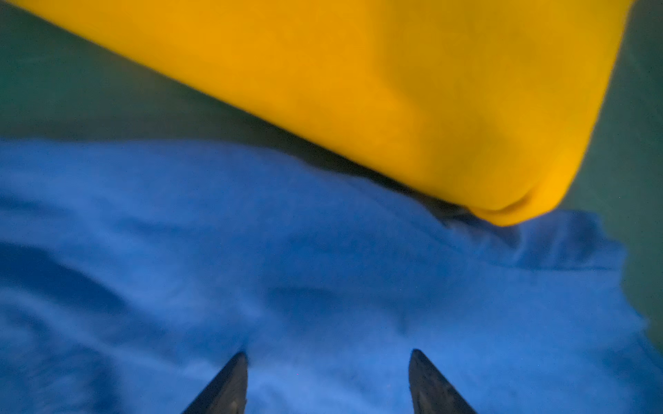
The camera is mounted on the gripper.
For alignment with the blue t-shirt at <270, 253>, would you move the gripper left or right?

left

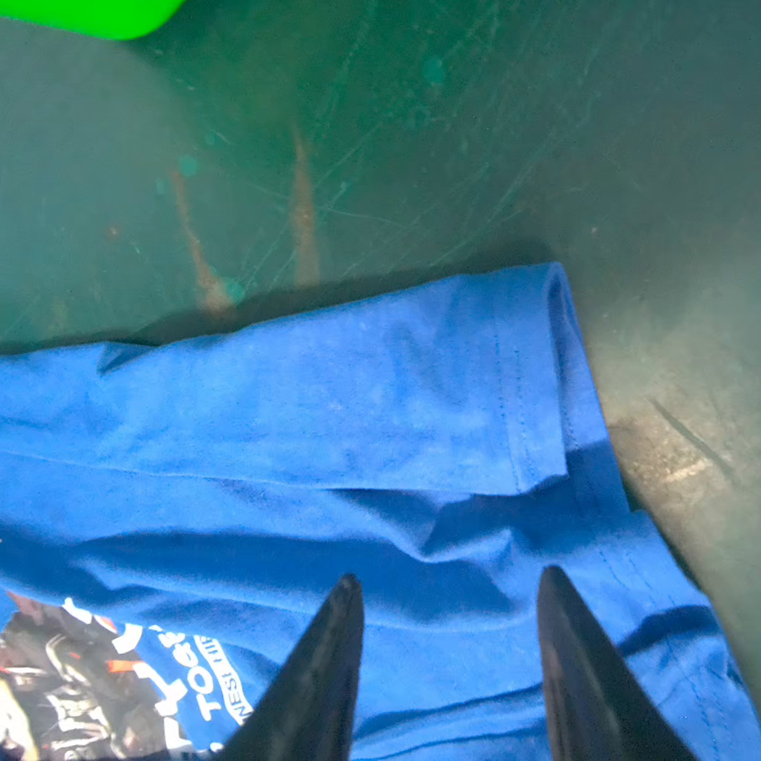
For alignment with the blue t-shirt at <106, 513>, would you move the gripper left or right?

left

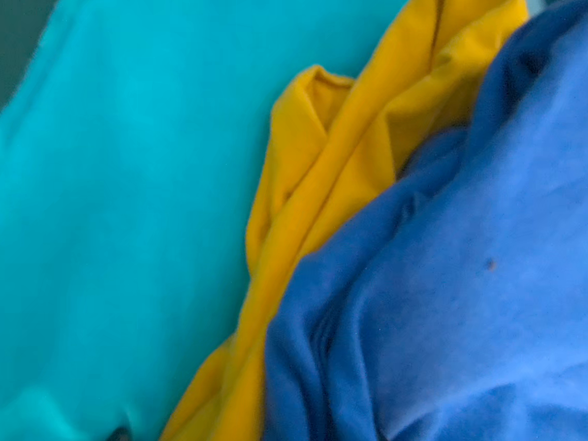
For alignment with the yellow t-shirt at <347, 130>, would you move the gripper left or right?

right

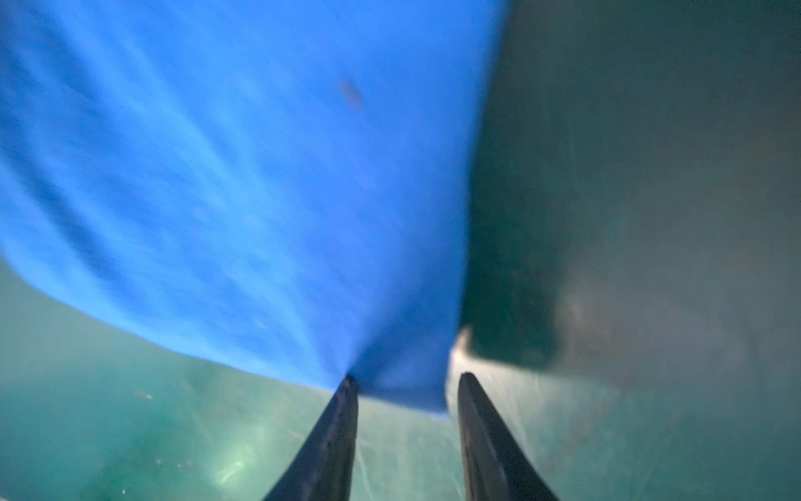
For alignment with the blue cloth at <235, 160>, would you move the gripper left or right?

left

